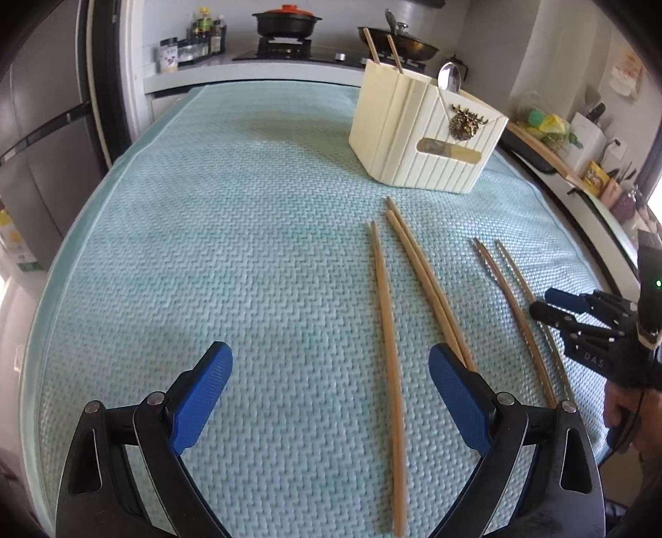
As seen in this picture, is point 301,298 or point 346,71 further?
point 346,71

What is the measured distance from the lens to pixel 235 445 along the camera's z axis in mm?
106

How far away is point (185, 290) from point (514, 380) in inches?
9.89

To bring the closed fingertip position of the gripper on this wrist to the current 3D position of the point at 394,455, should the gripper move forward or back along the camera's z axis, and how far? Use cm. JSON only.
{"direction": "back", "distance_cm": 1.9}

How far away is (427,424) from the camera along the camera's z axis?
12.6 cm

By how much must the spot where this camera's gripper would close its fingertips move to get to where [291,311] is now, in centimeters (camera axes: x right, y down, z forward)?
(-2.3, -1.1, 3.0)

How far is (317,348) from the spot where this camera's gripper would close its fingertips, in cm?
2.2

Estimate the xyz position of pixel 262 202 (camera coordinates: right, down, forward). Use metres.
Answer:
(-0.060, -0.064, 0.220)

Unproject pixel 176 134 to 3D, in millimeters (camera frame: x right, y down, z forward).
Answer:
(-229, -211, 293)

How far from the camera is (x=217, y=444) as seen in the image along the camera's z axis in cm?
10.4

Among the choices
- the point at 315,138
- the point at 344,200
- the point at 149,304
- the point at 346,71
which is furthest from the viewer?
the point at 346,71

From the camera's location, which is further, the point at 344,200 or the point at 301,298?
the point at 344,200

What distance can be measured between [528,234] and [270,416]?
1.264 feet

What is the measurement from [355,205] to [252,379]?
177 millimetres

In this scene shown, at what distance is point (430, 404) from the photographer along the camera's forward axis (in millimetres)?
134

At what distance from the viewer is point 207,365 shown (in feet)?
0.290

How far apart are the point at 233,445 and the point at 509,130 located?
33.77 inches

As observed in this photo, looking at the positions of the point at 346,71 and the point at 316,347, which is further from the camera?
the point at 346,71

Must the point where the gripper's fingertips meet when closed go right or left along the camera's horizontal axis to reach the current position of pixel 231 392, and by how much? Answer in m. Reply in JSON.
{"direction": "left", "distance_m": 0.054}

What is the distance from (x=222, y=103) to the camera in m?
0.390

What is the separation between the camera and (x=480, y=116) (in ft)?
0.654

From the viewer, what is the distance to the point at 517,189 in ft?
1.212

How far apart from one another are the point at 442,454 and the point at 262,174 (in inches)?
11.33

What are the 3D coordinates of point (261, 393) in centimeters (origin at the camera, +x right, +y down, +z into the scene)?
(-3.7, 6.6, 12.7)

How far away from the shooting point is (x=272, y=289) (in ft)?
0.553

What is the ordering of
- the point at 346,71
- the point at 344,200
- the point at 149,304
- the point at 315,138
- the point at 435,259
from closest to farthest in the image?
the point at 149,304 → the point at 435,259 → the point at 344,200 → the point at 315,138 → the point at 346,71

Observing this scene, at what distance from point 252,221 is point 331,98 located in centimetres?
43.7
